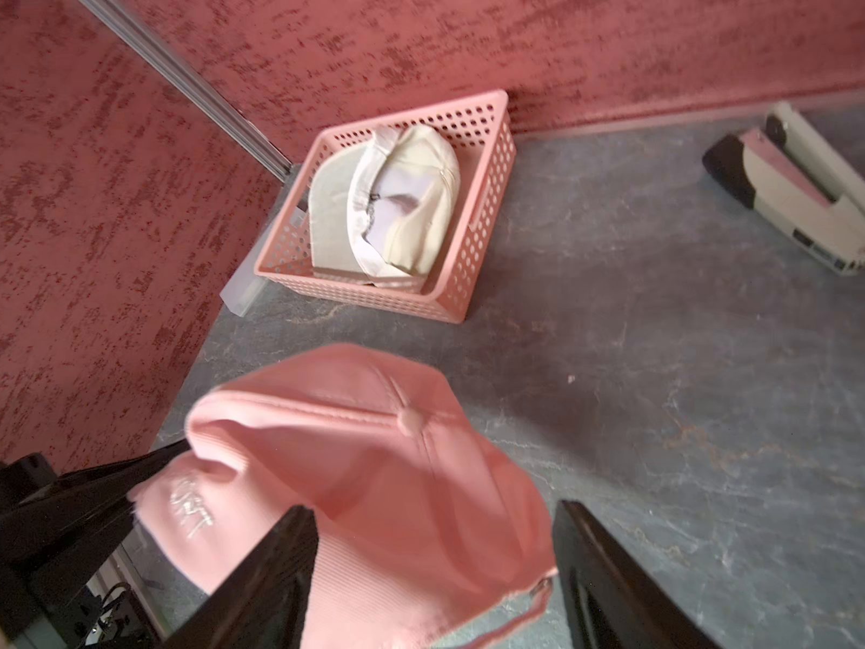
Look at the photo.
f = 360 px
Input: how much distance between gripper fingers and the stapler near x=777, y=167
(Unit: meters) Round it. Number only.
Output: 0.39
